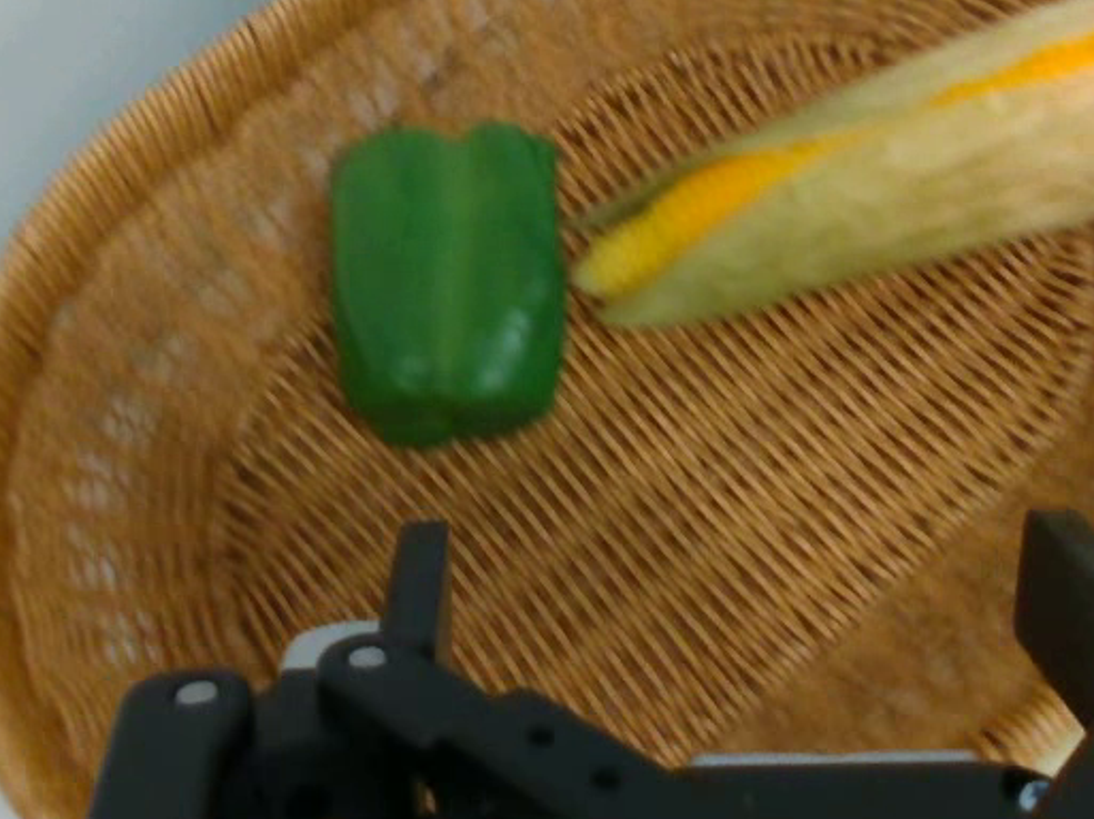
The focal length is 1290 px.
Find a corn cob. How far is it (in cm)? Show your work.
Pixel: (905, 175)
Opposite edges: (872, 75), (930, 258)
Size in pixels = √((930 − 872)² + (258 − 75)²) = 192 px
Actual size ≈ 4.8 cm
Distance from the camera = focal length × actual size ÷ size in pixels = 1290 × 4.8 ÷ 192 = 32.2 cm
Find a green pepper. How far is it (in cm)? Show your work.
Pixel: (446, 284)
Opposite edges: (442, 135), (456, 439)
Size in pixels = √((456 − 442)² + (439 − 135)²) = 304 px
Actual size ≈ 7.9 cm
Distance from the camera = focal length × actual size ÷ size in pixels = 1290 × 7.9 ÷ 304 = 33.5 cm
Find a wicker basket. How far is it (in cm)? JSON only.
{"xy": [97, 410], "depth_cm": 34.5}
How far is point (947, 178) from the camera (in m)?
0.312
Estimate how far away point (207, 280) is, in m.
0.363
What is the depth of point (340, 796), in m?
0.132
